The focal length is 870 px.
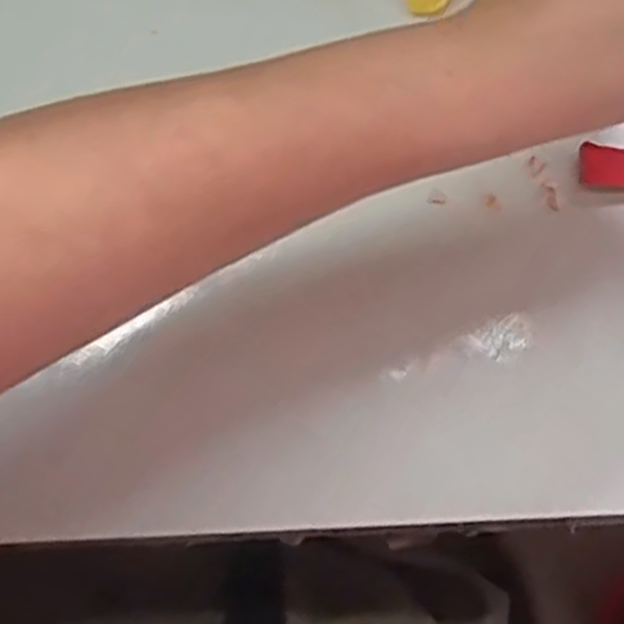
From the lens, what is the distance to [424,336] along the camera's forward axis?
34.3 centimetres

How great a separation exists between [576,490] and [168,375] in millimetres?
155

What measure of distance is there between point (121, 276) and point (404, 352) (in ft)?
0.505

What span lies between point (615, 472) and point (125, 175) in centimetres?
21.2

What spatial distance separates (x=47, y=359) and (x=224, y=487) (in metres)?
0.111

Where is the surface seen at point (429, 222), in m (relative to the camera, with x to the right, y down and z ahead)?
(0.047, -0.036, 0.343)

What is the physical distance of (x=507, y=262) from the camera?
0.340 meters

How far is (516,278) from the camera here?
1.114ft

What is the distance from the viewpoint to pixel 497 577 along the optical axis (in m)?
0.474

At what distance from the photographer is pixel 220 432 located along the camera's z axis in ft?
1.108

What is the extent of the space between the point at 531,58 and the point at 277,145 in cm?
6.9

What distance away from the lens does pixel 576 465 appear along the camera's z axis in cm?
32.3

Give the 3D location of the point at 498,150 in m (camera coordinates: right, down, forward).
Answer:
(0.050, -0.043, 0.223)

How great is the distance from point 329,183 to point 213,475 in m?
0.151

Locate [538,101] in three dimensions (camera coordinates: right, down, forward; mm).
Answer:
(60, -55, 217)

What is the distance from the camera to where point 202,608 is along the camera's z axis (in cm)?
41.3

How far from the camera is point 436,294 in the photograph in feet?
1.125

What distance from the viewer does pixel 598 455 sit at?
1.060ft
